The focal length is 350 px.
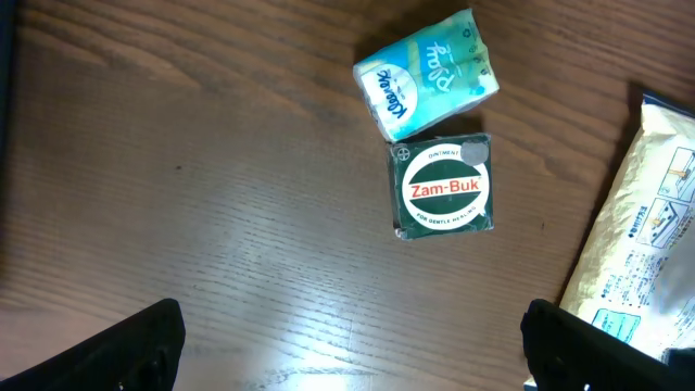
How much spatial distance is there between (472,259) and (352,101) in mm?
144

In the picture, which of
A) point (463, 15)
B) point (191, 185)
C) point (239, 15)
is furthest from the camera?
point (191, 185)

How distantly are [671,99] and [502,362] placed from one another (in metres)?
0.23

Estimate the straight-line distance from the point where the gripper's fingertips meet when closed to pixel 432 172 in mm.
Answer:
146

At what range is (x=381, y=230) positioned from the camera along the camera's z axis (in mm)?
254

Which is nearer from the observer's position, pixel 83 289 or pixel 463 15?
pixel 463 15

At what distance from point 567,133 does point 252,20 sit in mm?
225

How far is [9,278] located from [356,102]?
0.28 m

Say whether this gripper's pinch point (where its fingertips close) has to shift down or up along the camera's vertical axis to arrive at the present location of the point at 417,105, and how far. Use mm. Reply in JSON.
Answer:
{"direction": "up", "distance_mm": 87}

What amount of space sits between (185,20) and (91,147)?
0.345 feet

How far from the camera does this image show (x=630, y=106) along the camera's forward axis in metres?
0.24

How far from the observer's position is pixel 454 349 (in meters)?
0.28

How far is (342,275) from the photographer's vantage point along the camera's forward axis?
10.20 inches

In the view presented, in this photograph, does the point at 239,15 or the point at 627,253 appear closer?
the point at 239,15

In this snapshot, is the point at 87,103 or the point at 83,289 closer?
the point at 87,103

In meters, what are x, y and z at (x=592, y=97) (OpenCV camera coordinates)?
(0.166, -0.068, 0.240)

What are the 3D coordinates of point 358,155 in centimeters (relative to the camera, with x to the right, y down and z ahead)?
(0.6, -2.8, 24.2)

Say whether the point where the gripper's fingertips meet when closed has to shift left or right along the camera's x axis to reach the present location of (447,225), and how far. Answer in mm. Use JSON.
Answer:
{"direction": "right", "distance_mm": 64}

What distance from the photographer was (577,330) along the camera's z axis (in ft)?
0.25

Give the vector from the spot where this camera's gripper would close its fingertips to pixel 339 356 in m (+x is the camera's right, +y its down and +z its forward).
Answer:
(-0.008, 0.090, 0.177)

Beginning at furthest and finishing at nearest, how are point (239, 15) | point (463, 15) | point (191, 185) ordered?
point (191, 185), point (239, 15), point (463, 15)

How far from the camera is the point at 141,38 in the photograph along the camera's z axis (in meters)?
0.22

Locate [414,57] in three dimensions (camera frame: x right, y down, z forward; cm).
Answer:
(3.6, -8.0, 20.1)

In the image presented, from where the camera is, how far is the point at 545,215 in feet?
0.84

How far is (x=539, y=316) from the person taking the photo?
0.285ft

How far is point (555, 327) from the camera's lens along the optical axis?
8.0cm

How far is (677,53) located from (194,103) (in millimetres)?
325
